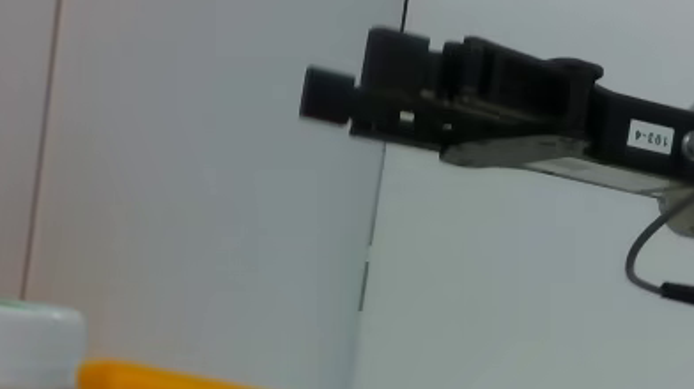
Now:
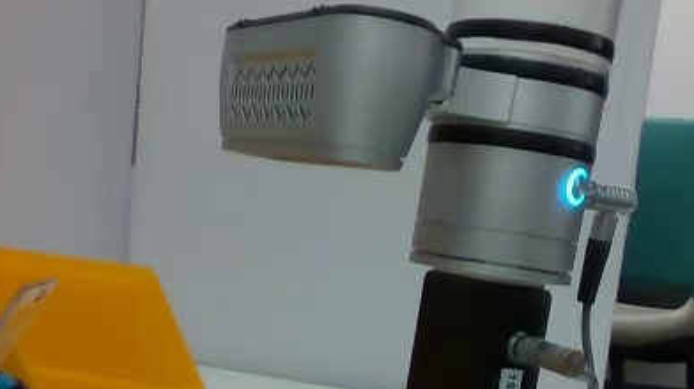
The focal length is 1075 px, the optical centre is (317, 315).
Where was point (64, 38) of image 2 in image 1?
[309, 192]
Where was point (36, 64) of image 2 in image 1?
[282, 216]
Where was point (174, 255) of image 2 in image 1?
out of view
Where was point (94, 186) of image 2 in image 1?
[323, 330]
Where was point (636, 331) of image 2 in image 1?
out of view
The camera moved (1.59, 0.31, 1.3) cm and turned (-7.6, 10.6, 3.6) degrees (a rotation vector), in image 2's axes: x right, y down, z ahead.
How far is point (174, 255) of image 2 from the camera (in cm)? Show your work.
Same point in image 1: out of view, so can't triangulate
Estimated depth ≈ 89.8 cm
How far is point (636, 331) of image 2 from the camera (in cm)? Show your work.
Same point in image 1: out of view, so can't triangulate
Estimated depth ≈ 157.0 cm
